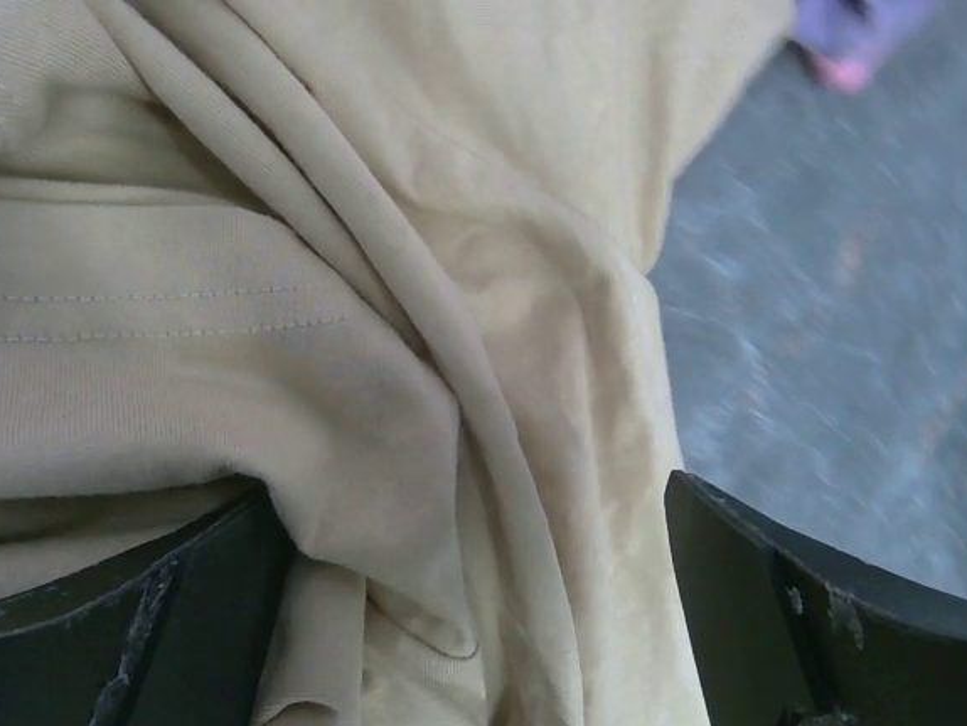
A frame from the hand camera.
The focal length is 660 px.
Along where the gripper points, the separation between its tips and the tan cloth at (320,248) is 1.4in.
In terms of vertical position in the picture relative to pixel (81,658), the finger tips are further up.
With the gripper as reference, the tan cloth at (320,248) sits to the left.
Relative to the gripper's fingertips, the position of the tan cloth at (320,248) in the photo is higher.
